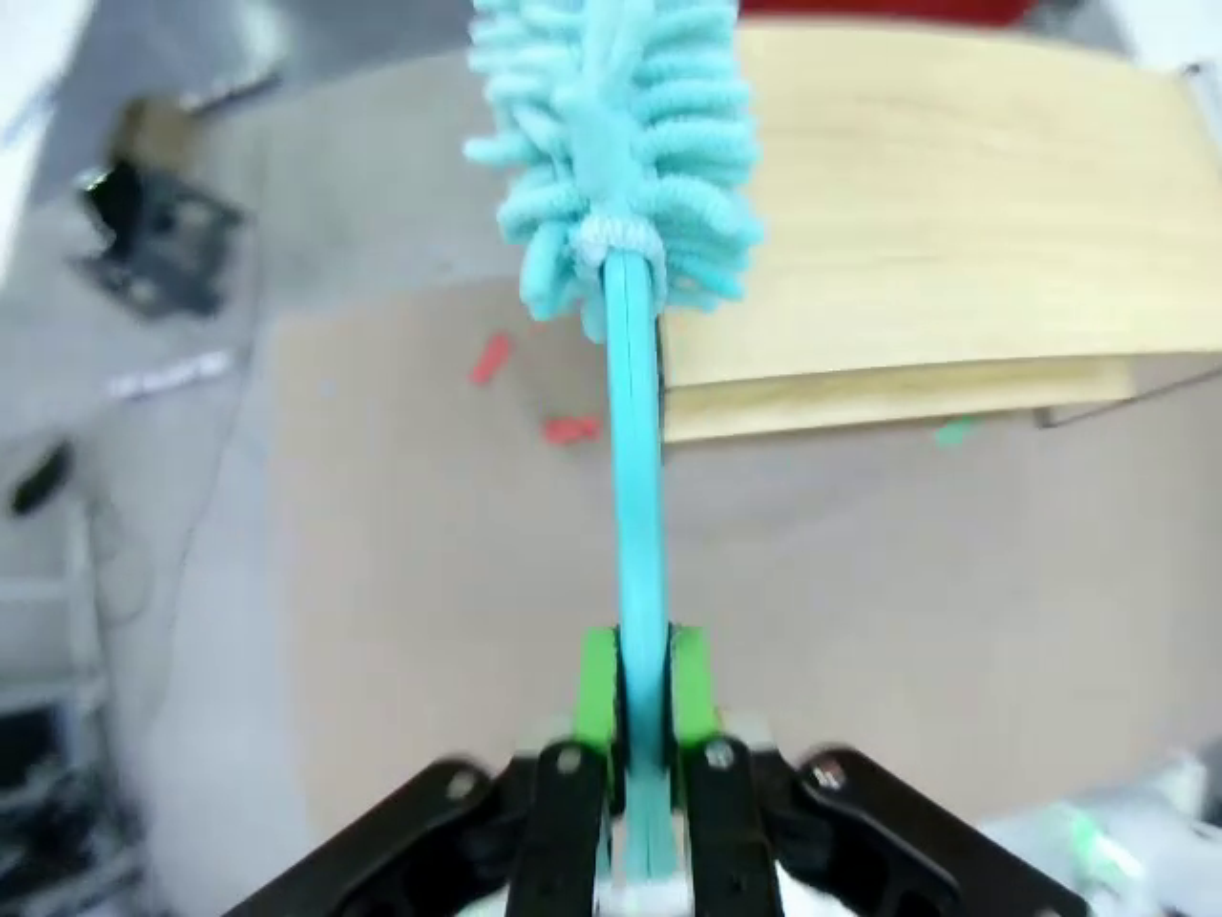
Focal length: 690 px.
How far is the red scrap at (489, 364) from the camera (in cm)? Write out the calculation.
Real size ~ 5.4 cm
Endpoints: (479, 384), (505, 335)
Size in pixels = sqrt((505 - 479)**2 + (384 - 335)**2) = 55 px
Distance = focal length * real size / size in pixels = 690 * 5.4 / 55 = 67.7 cm
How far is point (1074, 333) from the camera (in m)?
0.289
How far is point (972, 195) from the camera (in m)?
0.299
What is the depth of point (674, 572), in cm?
62.9
